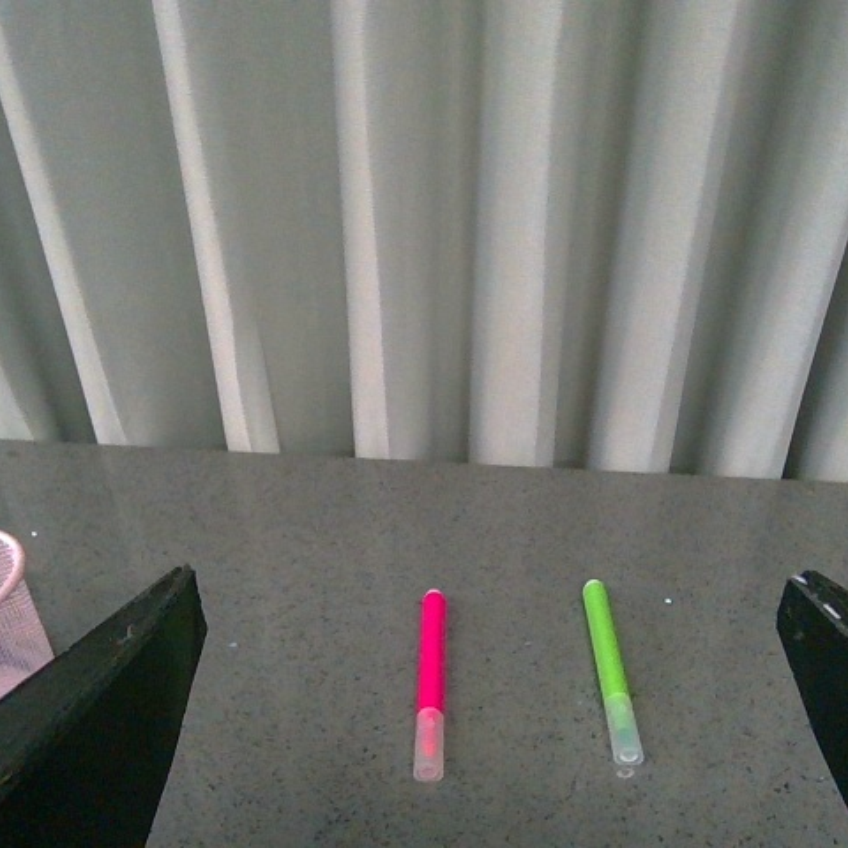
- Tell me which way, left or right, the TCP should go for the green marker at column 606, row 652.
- Right.
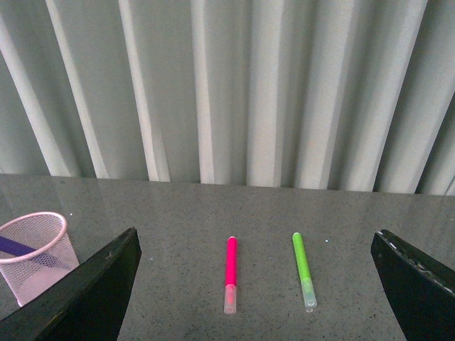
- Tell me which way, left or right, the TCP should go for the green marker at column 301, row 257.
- Right.
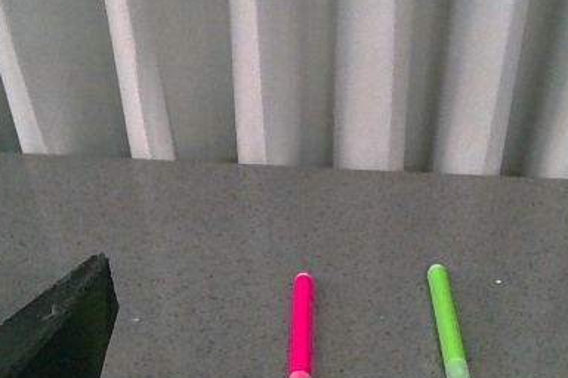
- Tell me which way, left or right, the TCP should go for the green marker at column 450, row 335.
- Right.
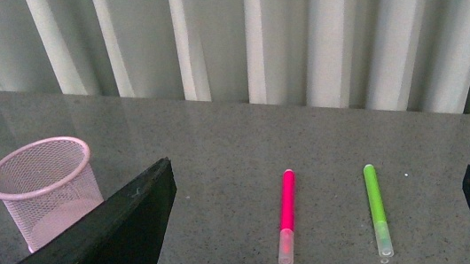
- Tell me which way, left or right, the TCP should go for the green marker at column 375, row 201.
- Right.
